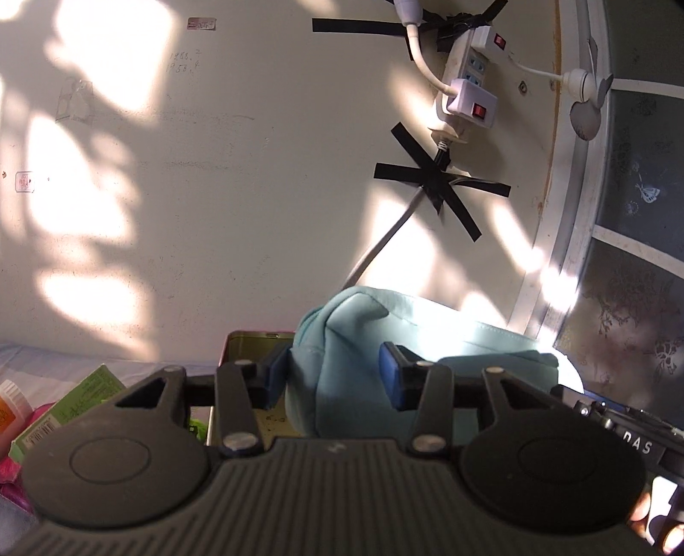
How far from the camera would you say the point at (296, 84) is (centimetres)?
about 28.6 centimetres
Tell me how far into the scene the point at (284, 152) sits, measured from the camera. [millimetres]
about 309 millimetres
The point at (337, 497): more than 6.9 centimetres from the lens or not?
no
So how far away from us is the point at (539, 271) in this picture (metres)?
about 0.471 metres
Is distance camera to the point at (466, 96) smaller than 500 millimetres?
yes
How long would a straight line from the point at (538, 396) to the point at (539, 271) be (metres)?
about 0.494 metres
